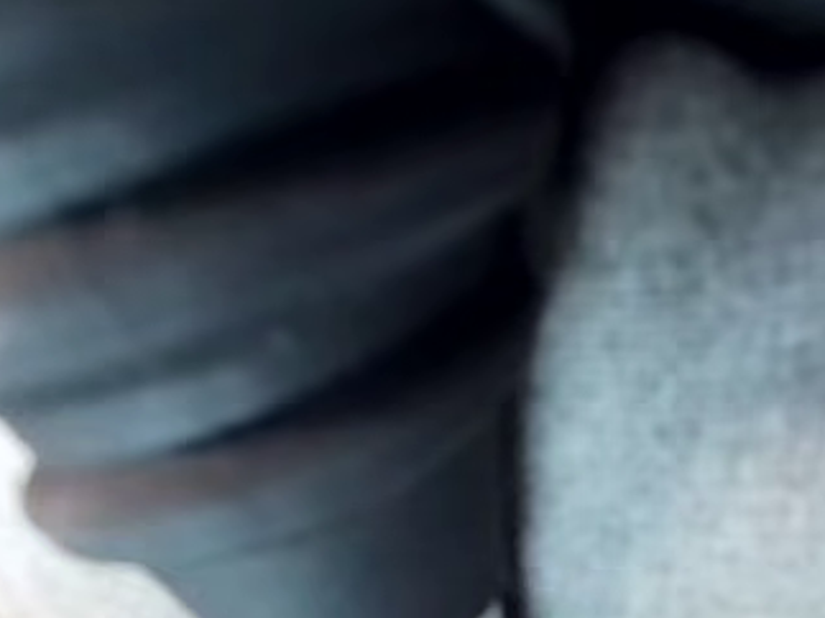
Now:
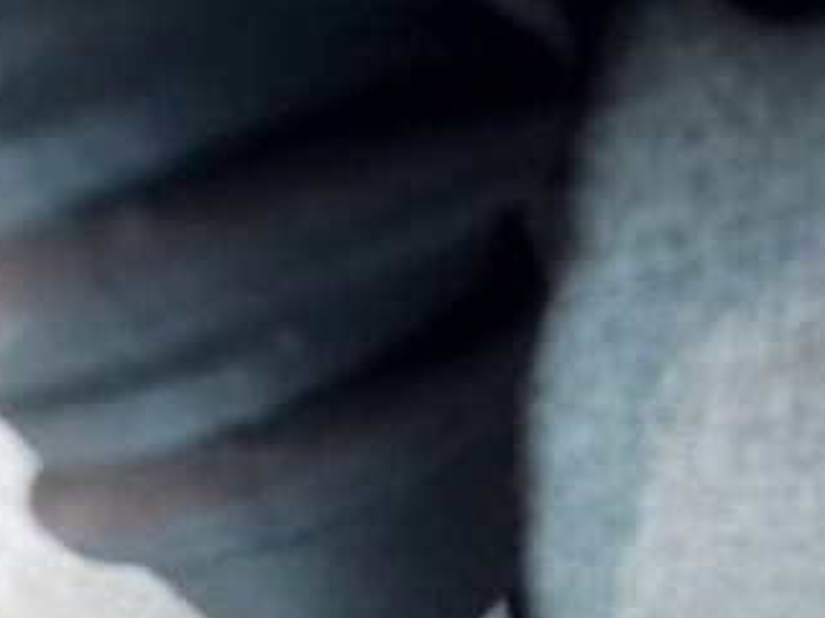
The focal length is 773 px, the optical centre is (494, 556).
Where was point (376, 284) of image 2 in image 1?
on the gripper
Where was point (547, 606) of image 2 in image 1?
moved
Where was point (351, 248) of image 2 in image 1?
on the gripper
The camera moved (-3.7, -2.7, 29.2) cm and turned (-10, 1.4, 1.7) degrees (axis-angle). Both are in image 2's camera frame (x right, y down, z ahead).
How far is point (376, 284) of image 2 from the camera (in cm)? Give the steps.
Match in image 1: it moves with the camera, so can't triangulate
Depth by eye ≈ 5.3 cm
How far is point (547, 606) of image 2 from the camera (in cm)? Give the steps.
Match in image 1: it moved, so can't triangulate
Depth by eye ≈ 7.5 cm
